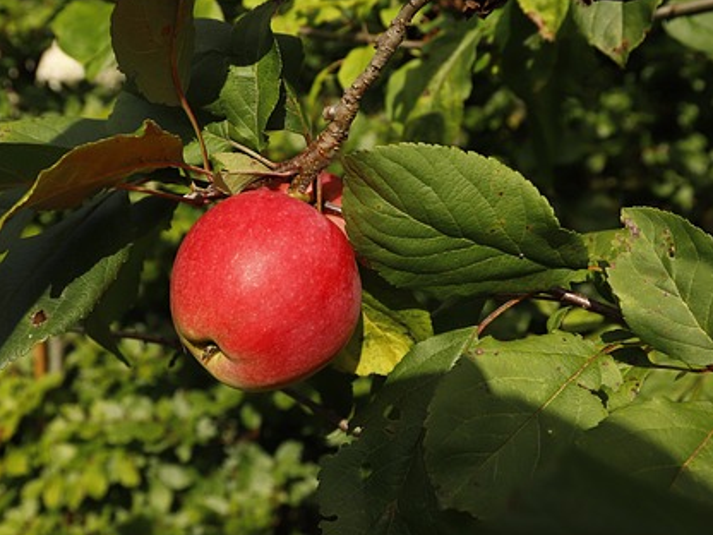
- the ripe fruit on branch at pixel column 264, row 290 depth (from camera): 44.6 cm
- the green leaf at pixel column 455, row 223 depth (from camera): 46.1 cm
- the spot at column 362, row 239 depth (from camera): 46.3 cm
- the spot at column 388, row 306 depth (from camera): 49.8 cm
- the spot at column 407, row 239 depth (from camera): 46.1 cm
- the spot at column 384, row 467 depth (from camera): 46.6 cm
